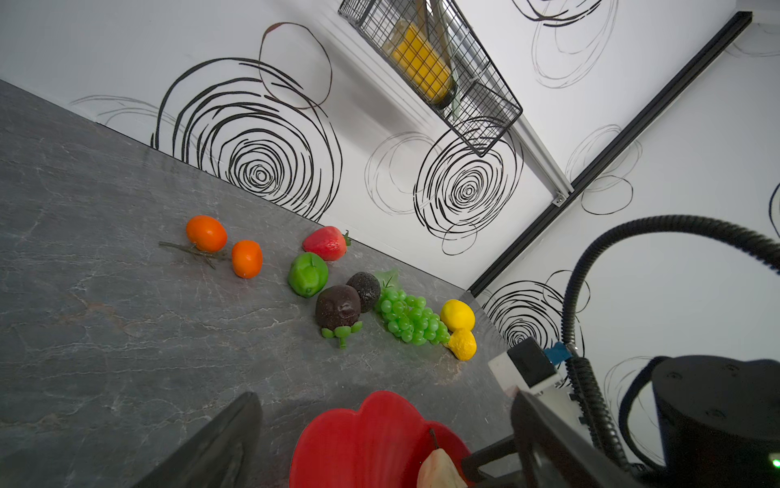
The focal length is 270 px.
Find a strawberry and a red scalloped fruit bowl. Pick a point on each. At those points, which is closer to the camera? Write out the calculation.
Strawberry: pixel (326, 242), depth ≈ 46.4 cm
Red scalloped fruit bowl: pixel (367, 448), depth ≈ 25.5 cm
Depths: 25.5 < 46.4
Closer to the camera: red scalloped fruit bowl
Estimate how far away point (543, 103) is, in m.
0.642
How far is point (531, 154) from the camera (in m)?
0.713
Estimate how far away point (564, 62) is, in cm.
60.0
